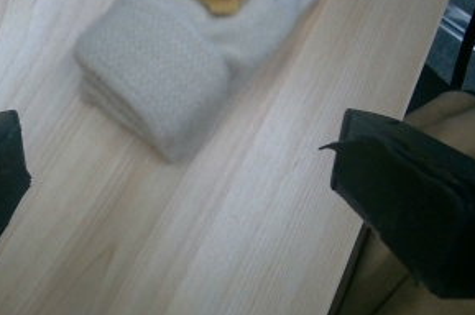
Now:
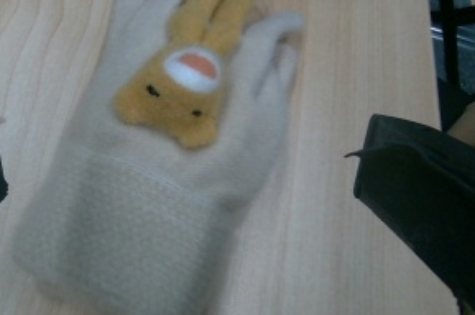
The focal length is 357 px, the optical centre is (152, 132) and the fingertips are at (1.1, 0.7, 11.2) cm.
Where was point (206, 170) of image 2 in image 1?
[222, 32]
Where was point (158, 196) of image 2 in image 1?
[184, 36]
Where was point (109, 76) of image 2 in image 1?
out of view
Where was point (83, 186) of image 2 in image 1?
[134, 16]
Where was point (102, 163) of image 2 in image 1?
[152, 4]
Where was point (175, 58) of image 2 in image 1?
out of view
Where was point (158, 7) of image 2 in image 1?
out of view
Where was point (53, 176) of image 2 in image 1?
[114, 6]
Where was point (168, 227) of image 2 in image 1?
[184, 59]
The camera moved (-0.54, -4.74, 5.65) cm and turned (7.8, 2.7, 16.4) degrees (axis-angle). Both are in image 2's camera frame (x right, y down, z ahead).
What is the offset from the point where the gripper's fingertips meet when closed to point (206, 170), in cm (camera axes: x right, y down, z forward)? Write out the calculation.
Match in image 1: (222, 32)
Lens distortion: small
With the camera's turn undone = (222, 32) rotated by (-7.8, -2.7, -16.4) degrees = (180, 70)
Disparity in y = 70 - 170 = -100 px
Pixels from centre = 70 - 132 = -62 px
Depth = (focal length * move down - pixels from centre * move ahead) / disparity = (357 * (-4.74) - (-62) * 5.65) / (-100) = (-1692.18 - (-350.3)) / (-100) = -1341.88 / (-100) = 13.4 cm
Right of the camera = (x - centre x) * depth / focal length = (206 - 152) * 13.4 / 357 = 2.0 cm
Down from the camera = (y - centre y) * depth / focal length = (170 - 132) * 13.4 / 357 = 1.4 cm
Offset = (right, down, depth) - fingertips = (2.0, 1.4, 13.4) - (1.1, 0.7, 11.2) = (0.9, 0.7, 2.2) cm
Between the fingers? no
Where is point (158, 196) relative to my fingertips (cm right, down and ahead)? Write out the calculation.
Match in image 1: (184, 36)
Lens distortion: small
With the camera's turn undone = (184, 36) rotated by (-7.8, -2.7, -16.4) degrees = (146, 83)
Disparity in y = 83 - 196 = -113 px
Pixels from centre = 83 - 132 = -49 px
Depth = (focal length * move down - pixels from centre * move ahead) / disparity = (357 * (-4.74) - (-49) * 5.65) / (-113) = (-1692.18 - (-276.85)) / (-113) = -1415.33 / (-113) = 12.5 cm
Right of the camera = (x - centre x) * depth / focal length = (158 - 152) * 12.5 / 357 = 0.2 cm
Down from the camera = (y - centre y) * depth / focal length = (196 - 132) * 12.5 / 357 = 2.2 cm
Offset = (right, down, depth) - fingertips = (0.2, 2.2, 12.5) - (1.1, 0.7, 11.2) = (-0.9, 1.5, 1.3) cm
Between the fingers? no
